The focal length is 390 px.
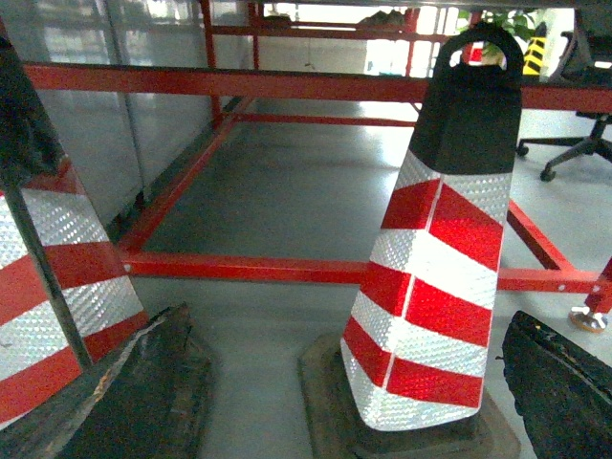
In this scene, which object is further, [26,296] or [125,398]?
[26,296]

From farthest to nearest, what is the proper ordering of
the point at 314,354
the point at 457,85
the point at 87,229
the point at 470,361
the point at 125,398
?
the point at 314,354 > the point at 470,361 > the point at 87,229 > the point at 457,85 > the point at 125,398

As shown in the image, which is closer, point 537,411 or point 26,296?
point 537,411

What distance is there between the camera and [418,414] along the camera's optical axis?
1.961 ft

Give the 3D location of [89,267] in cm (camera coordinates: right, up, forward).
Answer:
(-29.0, -3.7, 49.7)

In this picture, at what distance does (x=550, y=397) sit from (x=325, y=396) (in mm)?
710

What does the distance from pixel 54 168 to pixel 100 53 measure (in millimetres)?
733

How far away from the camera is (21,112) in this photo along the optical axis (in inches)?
15.70

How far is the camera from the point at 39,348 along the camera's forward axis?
0.465 m

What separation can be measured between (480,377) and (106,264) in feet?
1.886

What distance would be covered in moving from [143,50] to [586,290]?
4.669 ft

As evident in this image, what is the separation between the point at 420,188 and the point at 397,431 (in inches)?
15.85

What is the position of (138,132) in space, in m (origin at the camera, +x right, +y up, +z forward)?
(-0.565, 0.340, 1.233)

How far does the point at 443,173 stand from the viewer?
1.465 feet

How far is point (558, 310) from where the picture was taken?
1.008 m

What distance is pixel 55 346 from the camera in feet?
1.532

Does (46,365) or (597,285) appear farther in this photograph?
(597,285)

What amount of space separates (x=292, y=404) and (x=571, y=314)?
746 millimetres

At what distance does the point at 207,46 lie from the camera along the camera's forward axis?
182.1 centimetres

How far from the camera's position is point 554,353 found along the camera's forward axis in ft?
0.270

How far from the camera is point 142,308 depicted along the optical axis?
2.040 ft

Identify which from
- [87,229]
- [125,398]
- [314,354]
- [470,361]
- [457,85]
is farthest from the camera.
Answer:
[314,354]

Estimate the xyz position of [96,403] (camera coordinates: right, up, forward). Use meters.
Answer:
(-0.037, -0.028, 0.065)
